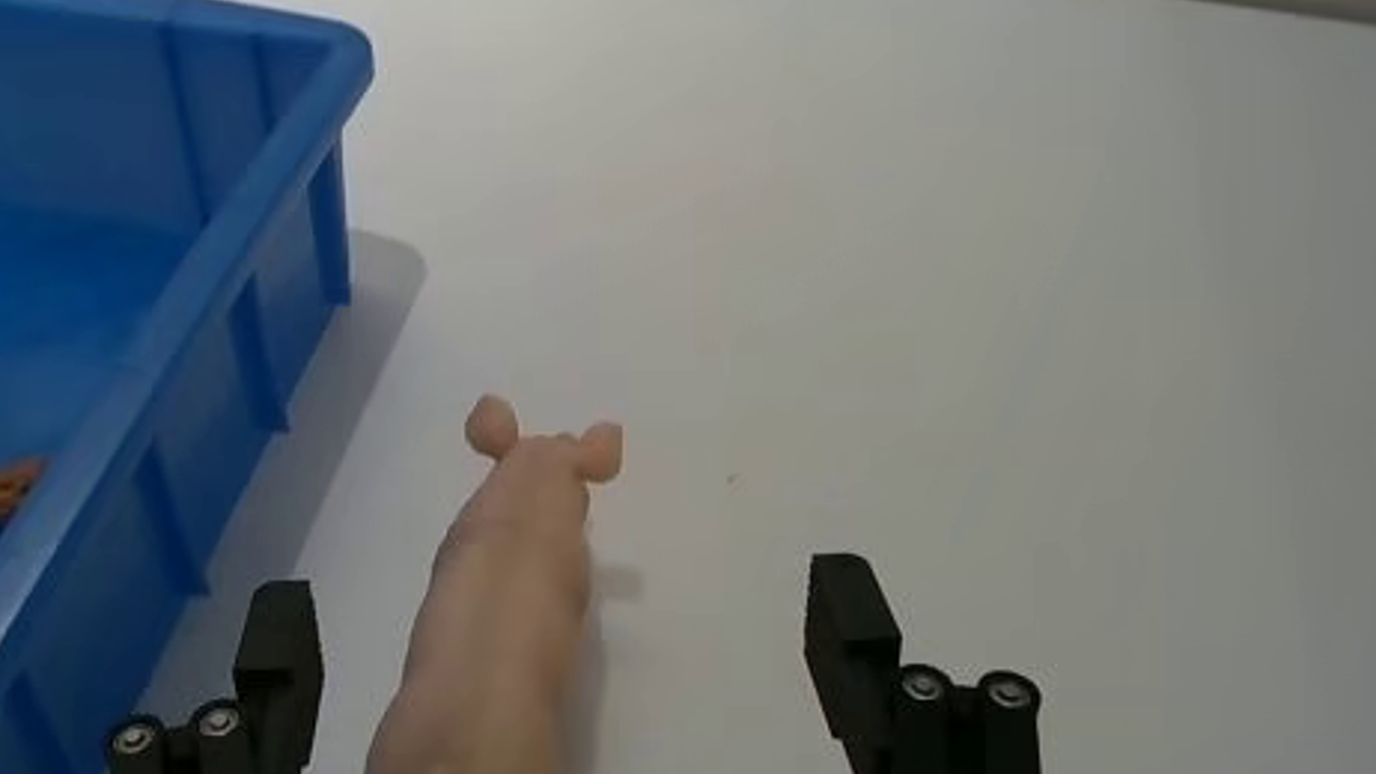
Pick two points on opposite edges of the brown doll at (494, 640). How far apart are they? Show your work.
Physical size ≈ 2.6 cm
Endpoints: (414, 625), (572, 655)
Apparent size = √((572 − 414)² + (655 − 625)²) = 161 px
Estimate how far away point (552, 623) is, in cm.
19.2
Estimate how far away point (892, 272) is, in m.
0.329
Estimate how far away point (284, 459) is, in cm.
27.2
